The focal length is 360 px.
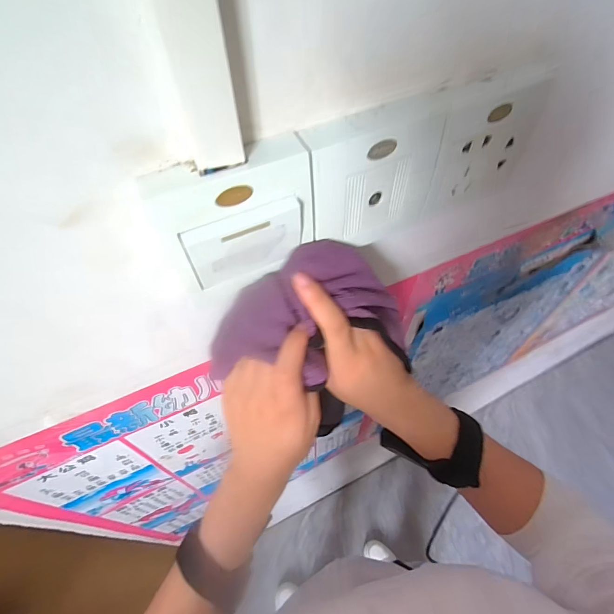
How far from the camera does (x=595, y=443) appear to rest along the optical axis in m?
1.35

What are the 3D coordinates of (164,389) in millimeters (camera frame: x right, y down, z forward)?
(-130, 75, 331)

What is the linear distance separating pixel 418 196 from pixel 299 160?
0.335ft

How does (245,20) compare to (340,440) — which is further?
(340,440)

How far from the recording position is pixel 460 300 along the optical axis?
1.578 ft

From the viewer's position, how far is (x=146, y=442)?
39.0 cm

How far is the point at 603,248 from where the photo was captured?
589mm

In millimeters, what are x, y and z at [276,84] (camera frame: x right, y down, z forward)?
(-15, -108, 176)

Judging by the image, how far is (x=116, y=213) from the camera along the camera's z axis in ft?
0.63

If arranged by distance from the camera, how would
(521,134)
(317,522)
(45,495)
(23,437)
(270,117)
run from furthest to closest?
1. (317,522)
2. (45,495)
3. (23,437)
4. (521,134)
5. (270,117)

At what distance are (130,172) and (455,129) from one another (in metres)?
0.19

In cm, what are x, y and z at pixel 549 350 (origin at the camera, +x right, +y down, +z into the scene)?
(95.2, 17.1, 142.7)

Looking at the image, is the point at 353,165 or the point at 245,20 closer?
the point at 245,20

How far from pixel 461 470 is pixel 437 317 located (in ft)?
0.74

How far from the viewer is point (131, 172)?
17.6 cm

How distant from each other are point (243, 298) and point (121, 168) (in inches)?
4.00

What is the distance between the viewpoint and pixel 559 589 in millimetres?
265

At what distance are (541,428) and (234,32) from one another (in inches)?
64.17

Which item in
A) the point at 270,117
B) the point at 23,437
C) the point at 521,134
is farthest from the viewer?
the point at 23,437

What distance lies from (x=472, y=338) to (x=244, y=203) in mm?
559

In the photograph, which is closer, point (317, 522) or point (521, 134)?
point (521, 134)

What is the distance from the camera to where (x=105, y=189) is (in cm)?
18.0

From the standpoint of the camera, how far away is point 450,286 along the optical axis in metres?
0.44
